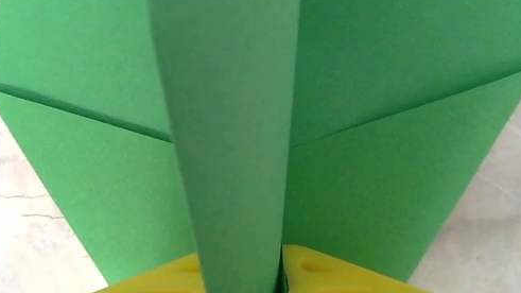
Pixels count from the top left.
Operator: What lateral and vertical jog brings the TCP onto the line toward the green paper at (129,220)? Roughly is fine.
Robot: Jog 3 centimeters left and 1 centimeter up.
